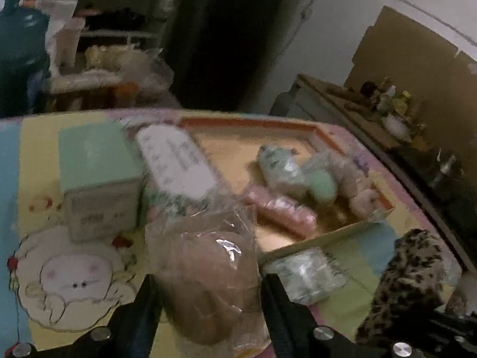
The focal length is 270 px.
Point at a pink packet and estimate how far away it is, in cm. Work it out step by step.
Pixel: (283, 208)
Endpoints: (243, 191), (316, 229)
Size in the image = √((316 - 243)² + (229 - 191)²) = 82 px
True size ≈ 9.7 cm
Distance from the camera = focal length · true size / size in the image = 270 · 9.7 / 82 = 31.9 cm
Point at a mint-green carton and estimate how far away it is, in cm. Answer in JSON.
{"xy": [98, 175], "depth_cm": 19.8}
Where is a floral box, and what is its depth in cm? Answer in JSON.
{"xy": [176, 166], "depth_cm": 24.3}
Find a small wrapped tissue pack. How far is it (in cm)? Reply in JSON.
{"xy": [305, 275], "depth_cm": 24.6}
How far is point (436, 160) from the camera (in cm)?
104.2
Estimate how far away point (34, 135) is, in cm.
30.0
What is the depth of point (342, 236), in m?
0.33
